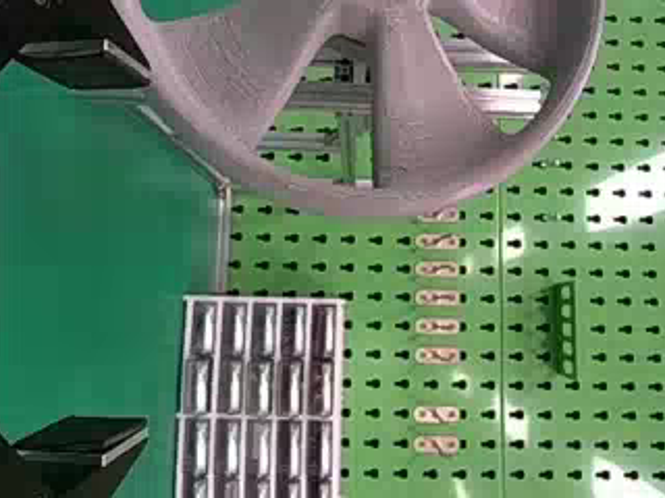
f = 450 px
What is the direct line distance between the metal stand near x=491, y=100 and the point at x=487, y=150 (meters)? A straight line from the metal stand near x=491, y=100 to the point at x=487, y=150 would be 0.142 m long.
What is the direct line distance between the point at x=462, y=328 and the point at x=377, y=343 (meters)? A straight line from the point at x=462, y=328 to the point at x=377, y=343 would be 0.150 m long.
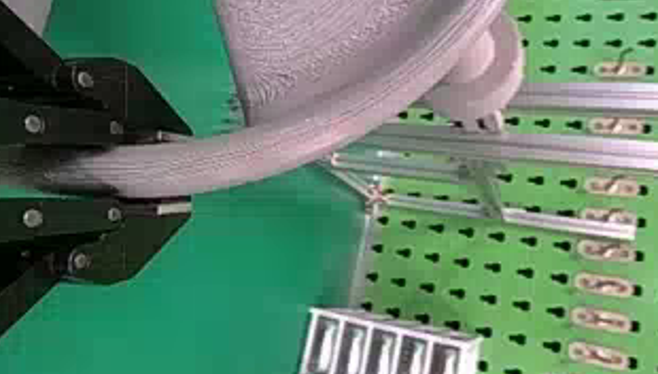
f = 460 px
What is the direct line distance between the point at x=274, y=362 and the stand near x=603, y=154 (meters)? A straight line from the point at x=274, y=362 to the stand near x=603, y=154 would be 0.458 m long.
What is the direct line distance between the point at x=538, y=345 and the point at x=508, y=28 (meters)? A straight line from the point at x=538, y=345 to the point at x=508, y=28 would be 0.544 m long.
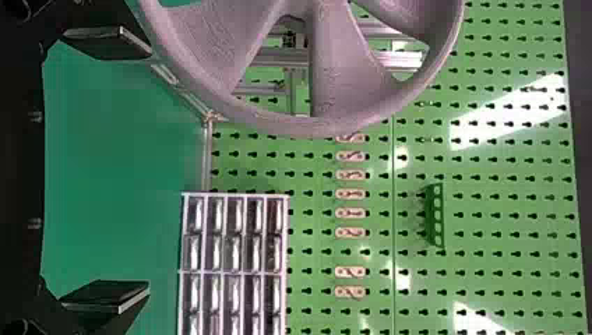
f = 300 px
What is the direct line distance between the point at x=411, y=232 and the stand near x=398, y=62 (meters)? A straight line from the point at x=411, y=232 to the stand near x=398, y=62 would be 0.515 m long.
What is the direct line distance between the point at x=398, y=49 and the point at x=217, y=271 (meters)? A straight line from the point at x=398, y=49 to the point at x=217, y=271 would be 0.726 m long.
